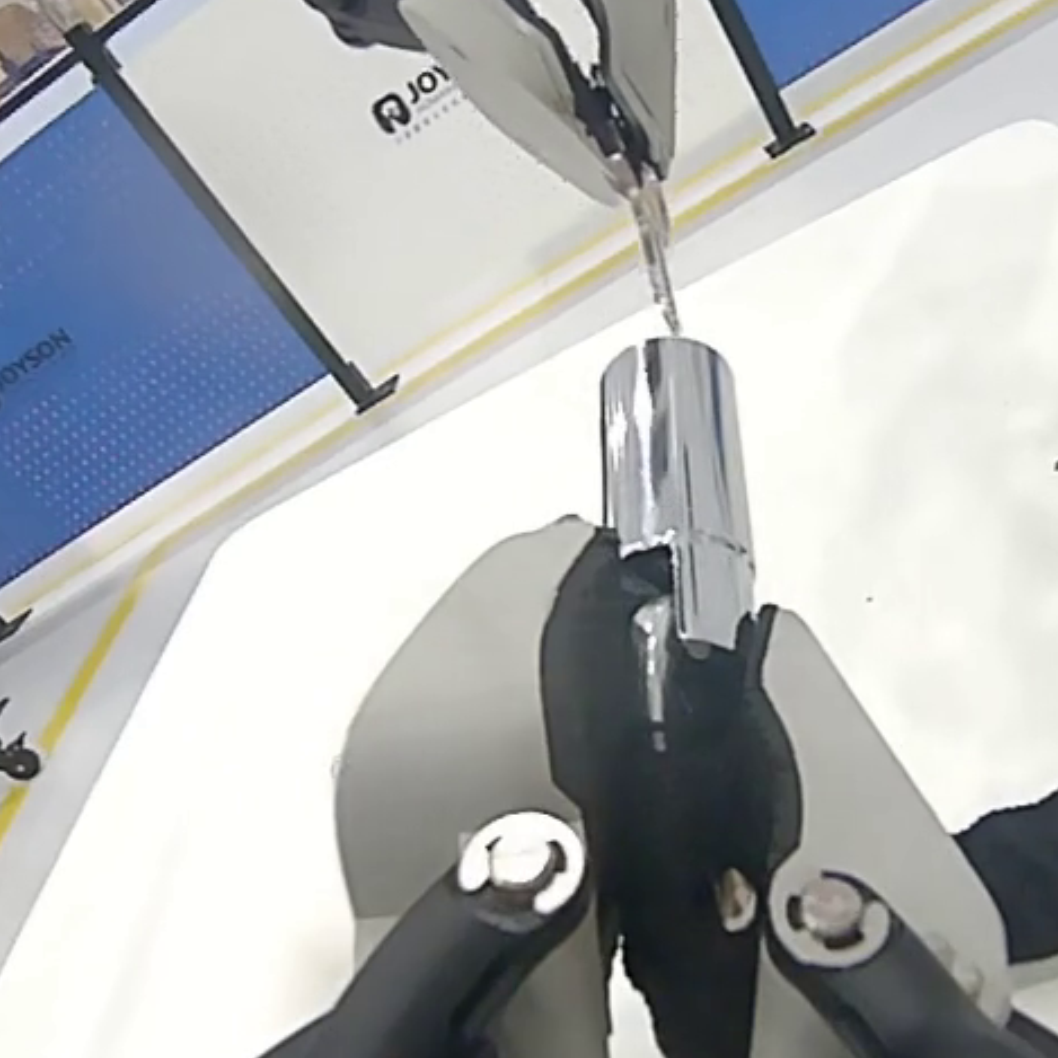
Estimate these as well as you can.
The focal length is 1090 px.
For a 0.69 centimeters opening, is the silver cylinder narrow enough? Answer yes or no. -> no
